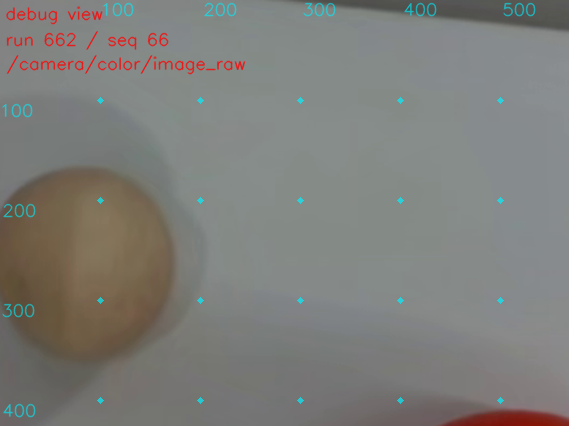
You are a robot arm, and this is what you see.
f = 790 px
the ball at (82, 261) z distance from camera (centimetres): 23
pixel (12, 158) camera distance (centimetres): 32
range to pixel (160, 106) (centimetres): 32
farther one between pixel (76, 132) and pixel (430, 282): pixel (76, 132)
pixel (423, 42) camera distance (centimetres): 32
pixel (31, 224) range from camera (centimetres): 23
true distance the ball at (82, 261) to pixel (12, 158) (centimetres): 11
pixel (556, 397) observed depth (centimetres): 23
